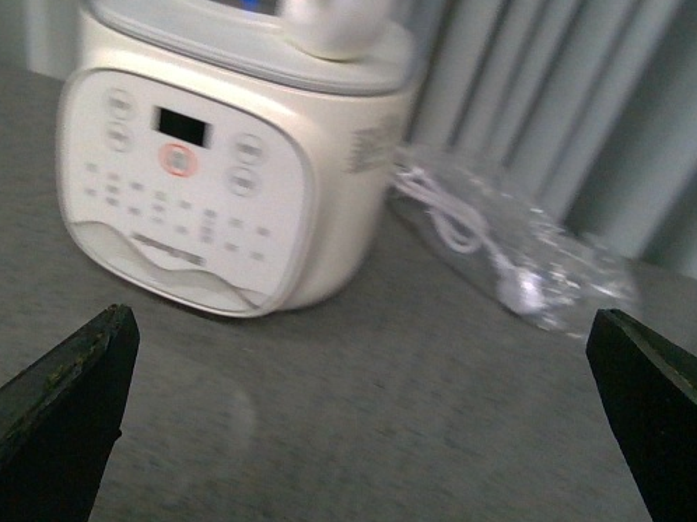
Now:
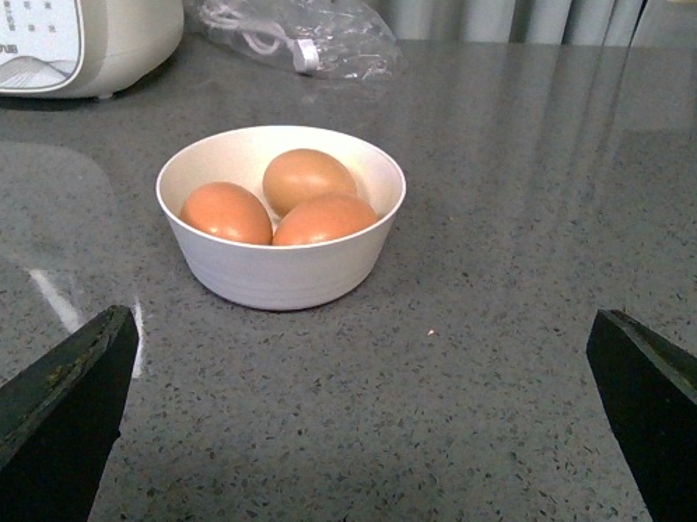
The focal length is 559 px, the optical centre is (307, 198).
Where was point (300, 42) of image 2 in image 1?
[519, 273]
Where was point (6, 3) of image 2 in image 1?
[209, 213]
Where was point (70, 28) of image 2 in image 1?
[280, 262]
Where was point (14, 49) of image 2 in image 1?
[199, 261]
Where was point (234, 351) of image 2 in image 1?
out of view
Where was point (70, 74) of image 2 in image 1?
[257, 307]
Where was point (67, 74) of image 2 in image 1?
[254, 306]
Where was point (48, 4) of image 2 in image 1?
[263, 231]
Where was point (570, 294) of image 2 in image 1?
out of view
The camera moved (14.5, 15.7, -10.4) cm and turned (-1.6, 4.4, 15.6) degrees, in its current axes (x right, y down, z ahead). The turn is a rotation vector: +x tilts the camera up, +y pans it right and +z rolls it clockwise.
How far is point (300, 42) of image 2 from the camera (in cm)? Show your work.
In image 1: (519, 273)
Lens distortion: small
Corrected for the turn = (519, 273) rotated by (1.6, -4.4, -15.6) degrees = (481, 203)
Disparity in x = 481 − 300 = 181 px
Pixels from centre = 481 − 307 = 174 px
Depth = (focal length × move right − pixels from centre × move ahead) / disparity = (559 × 14.5 − 174 × (-10.4)) / 181 = (8105.5 − (-1809.6)) / 181 = 9915.1 / 181 = 54.8 cm
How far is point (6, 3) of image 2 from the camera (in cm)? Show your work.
In image 1: (209, 213)
Lens distortion: small
Corrected for the turn = (209, 213) rotated by (1.6, -4.4, -15.6) degrees = (170, 230)
Disparity in y = 230 − 3 = 227 px
Pixels from centre = 230 − 198 = 32 px
Depth = (focal length × move down − pixels from centre × move ahead) / disparity = (559 × 15.7 − 32 × (-10.4)) / 227 = (8776.3 − (-332.8)) / 227 = 9109.1 / 227 = 40.1 cm
